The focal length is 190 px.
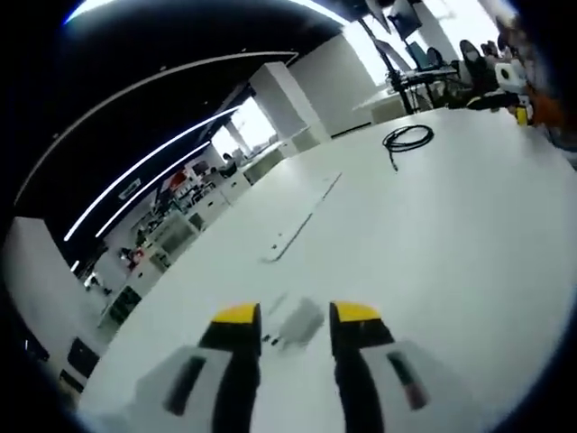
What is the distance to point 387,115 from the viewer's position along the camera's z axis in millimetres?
1818

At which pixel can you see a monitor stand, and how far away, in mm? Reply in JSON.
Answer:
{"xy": [393, 71], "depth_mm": 601}

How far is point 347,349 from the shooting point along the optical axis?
64 mm

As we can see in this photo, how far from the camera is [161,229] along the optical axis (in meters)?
1.518

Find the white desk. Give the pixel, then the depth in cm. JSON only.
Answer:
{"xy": [451, 253], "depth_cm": 14.3}

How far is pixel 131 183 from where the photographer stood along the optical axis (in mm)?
4031

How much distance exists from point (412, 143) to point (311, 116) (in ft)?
14.217

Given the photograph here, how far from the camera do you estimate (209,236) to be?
2.261 ft

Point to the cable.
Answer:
[407,137]

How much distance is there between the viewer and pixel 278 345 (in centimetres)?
17.5

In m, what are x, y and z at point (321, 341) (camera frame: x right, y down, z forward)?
(0.029, 0.123, 0.156)

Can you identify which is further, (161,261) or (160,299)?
(161,261)

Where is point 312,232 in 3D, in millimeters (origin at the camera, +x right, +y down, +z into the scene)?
(35, 28, 330)

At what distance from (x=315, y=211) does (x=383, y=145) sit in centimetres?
30.6

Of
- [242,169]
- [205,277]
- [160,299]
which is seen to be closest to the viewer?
[205,277]

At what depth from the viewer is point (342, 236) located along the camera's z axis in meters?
0.274

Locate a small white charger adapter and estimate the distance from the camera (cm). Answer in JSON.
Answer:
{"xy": [302, 323], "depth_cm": 18.6}

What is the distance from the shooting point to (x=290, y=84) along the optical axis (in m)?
3.762

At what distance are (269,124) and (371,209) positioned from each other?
5495 mm

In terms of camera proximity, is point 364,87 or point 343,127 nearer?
point 364,87

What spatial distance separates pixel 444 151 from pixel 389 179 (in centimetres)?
15.3
